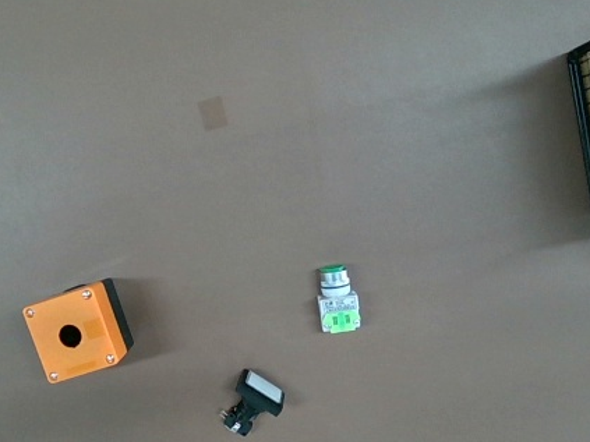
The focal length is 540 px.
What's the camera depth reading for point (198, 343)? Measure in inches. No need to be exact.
Depth: 21 inches.
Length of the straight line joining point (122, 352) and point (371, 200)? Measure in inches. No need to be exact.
~11 inches
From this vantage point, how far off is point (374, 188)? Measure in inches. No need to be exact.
Maybe 22 inches.
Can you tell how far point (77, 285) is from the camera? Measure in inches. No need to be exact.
That's 21 inches.
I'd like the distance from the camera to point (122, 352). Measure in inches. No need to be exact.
19 inches, roughly.
